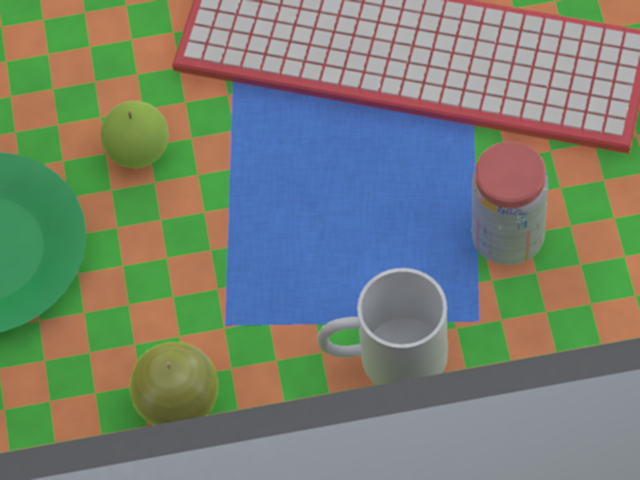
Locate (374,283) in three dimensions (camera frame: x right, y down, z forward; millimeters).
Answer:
(46, 37, 1953)

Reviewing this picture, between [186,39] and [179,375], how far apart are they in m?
0.381

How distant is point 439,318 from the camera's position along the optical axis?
6.514ft

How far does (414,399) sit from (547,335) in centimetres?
69.8

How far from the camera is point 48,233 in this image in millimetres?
2088

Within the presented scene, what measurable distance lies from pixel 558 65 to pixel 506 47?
0.052 metres

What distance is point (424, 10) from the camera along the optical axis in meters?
2.171

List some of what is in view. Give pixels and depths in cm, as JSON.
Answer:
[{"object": "keyboard", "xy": [430, 62], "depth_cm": 214.6}, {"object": "jar", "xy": [509, 203], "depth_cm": 195.6}]

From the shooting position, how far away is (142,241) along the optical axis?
82.13 inches

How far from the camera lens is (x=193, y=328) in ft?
6.695

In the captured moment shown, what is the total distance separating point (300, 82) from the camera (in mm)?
2143

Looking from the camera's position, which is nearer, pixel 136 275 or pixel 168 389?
pixel 168 389

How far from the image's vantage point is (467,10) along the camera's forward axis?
216.9cm

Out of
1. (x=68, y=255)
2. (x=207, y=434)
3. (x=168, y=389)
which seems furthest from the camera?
(x=68, y=255)

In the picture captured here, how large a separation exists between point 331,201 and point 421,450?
0.731m

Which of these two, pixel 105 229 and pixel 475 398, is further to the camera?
pixel 105 229

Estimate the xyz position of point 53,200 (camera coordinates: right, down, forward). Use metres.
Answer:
(-0.243, -0.036, 2.097)

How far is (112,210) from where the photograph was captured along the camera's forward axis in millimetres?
2103
